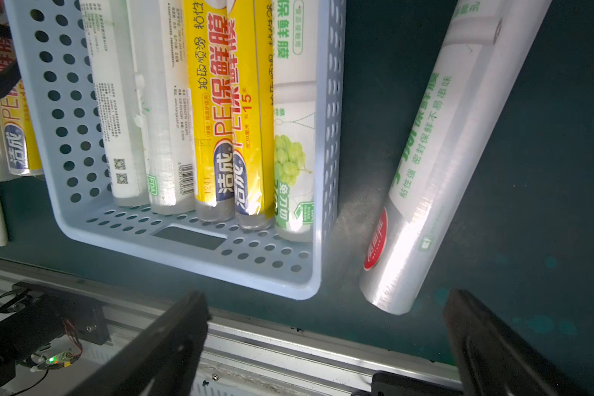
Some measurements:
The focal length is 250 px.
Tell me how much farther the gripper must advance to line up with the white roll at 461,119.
92 millimetres

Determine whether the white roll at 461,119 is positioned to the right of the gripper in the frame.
yes

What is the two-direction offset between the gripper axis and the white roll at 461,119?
right by 84 millimetres, up by 41 millimetres

